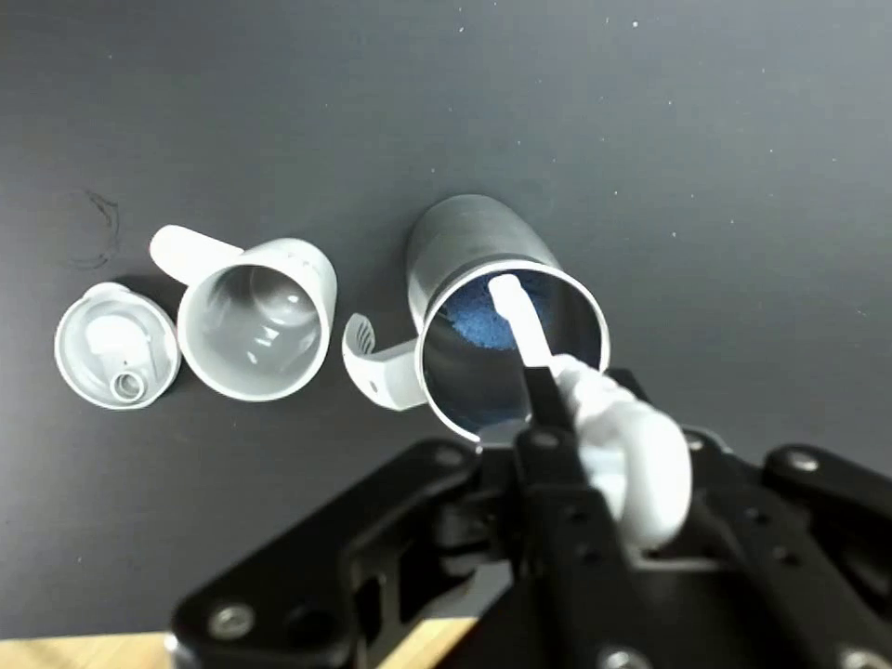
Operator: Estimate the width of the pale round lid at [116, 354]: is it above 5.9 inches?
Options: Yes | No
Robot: No
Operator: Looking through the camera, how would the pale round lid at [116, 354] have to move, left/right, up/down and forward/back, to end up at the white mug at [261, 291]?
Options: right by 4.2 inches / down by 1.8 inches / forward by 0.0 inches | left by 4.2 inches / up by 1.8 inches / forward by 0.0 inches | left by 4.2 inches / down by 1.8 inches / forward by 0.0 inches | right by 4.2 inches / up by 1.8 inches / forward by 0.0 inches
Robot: right by 4.2 inches / up by 1.8 inches / forward by 0.0 inches
